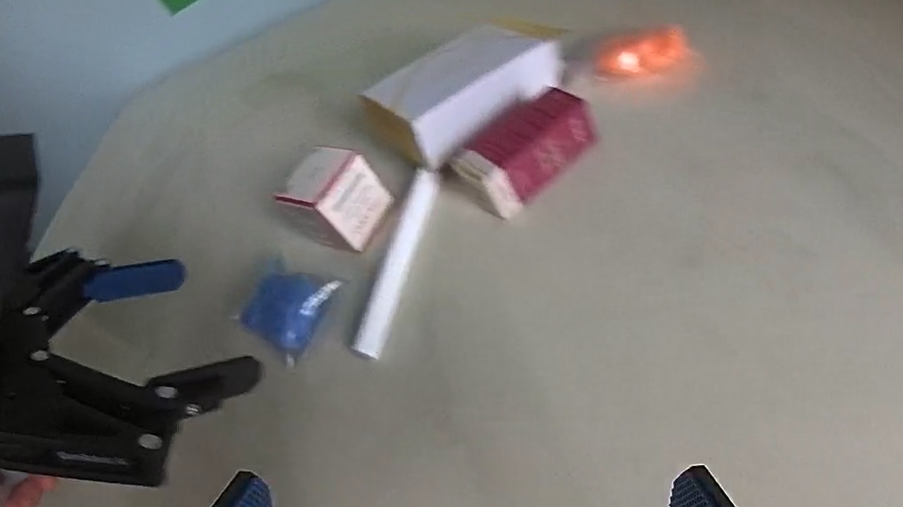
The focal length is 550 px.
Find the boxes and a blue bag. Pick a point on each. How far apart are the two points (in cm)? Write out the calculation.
Boxes: pixel (464, 100), depth ~ 26.8 cm
Blue bag: pixel (285, 308), depth ~ 27.1 cm
Gap in the image plane ~ 14.2 cm
Depth gap = 27.1 - 26.8 = 0.3 cm
Total distance = sqrt(gap in the image plane**2 + depth gap**2) = sqrt(14.2**2 + 0.3**2) = 14.2 cm
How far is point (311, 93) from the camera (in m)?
0.414
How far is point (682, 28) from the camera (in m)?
0.291
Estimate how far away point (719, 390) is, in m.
0.192
